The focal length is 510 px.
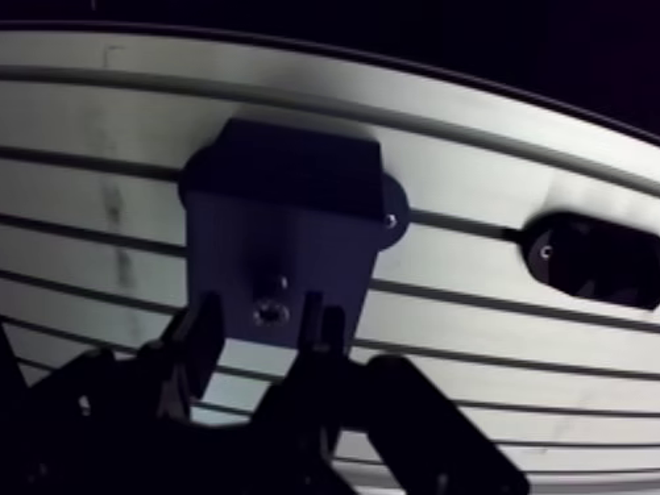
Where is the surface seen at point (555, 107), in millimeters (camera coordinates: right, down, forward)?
(109, -69, 221)

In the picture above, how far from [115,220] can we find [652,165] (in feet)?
1.00

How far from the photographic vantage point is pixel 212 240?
0.19 metres

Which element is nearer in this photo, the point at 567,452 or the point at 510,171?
the point at 510,171

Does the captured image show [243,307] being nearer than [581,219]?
Yes

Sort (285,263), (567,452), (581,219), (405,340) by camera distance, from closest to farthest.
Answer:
(285,263) → (581,219) → (405,340) → (567,452)

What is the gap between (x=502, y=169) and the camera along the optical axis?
0.793ft

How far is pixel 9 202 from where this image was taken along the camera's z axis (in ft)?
0.89

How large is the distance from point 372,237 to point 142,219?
15.0 centimetres

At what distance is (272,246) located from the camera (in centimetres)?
19.1

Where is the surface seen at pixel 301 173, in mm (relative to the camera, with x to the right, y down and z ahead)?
(-12, -30, 202)

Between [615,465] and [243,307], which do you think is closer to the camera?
[243,307]

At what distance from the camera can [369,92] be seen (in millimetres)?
224

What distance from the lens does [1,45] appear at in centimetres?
21.2

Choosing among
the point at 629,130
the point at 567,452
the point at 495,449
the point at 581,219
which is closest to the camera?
the point at 495,449

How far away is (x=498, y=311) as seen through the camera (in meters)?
0.30

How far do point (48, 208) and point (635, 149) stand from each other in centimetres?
33.6

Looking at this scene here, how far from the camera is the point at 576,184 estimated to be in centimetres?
24.3

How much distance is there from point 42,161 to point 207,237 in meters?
0.14

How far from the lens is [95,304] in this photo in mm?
318

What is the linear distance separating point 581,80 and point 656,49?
46 millimetres

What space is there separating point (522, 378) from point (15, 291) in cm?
37.4

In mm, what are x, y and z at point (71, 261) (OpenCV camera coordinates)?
(-167, 8, 297)
